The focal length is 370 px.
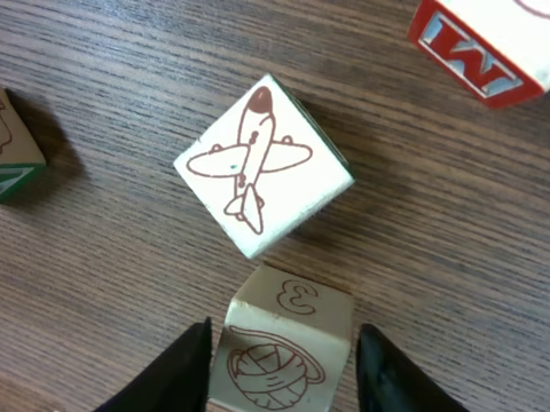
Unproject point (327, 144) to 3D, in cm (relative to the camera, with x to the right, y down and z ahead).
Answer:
(1.2, -1.4, 8.2)

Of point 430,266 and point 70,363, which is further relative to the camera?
point 70,363

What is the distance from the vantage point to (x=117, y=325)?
0.133m

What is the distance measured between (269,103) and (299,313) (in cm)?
5.0

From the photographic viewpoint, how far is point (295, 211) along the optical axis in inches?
3.25

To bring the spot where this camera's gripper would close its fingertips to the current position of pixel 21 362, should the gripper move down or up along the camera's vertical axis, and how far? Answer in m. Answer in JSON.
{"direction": "down", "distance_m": 0.026}

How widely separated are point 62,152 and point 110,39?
0.136 feet

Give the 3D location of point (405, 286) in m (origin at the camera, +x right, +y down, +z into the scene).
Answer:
(0.039, 0.024, 0.109)

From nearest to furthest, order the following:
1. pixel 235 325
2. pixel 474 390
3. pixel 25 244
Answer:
1. pixel 235 325
2. pixel 474 390
3. pixel 25 244

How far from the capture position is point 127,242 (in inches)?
5.02

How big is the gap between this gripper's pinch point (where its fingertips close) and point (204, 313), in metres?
0.040

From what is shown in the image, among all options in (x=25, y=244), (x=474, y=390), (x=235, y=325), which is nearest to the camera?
(x=235, y=325)

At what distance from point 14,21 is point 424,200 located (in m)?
0.144

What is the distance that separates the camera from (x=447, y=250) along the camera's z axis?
0.345 feet

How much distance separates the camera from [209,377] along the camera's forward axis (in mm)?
90

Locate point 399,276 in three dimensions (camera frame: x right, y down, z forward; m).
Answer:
(0.037, 0.021, 0.109)

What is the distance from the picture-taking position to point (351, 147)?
0.350 ft

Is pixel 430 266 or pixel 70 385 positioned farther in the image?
pixel 70 385

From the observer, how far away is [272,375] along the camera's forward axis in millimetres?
88

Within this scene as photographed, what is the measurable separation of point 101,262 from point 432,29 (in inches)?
4.84

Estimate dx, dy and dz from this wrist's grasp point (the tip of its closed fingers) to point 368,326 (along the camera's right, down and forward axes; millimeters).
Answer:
(20, -6, -7)

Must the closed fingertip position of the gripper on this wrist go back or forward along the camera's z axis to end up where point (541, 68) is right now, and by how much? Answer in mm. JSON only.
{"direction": "back", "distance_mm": 28}

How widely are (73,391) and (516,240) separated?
16.1cm

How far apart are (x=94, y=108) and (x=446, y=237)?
0.117 m

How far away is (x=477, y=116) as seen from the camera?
9.8 cm

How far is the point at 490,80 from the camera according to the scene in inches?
3.17
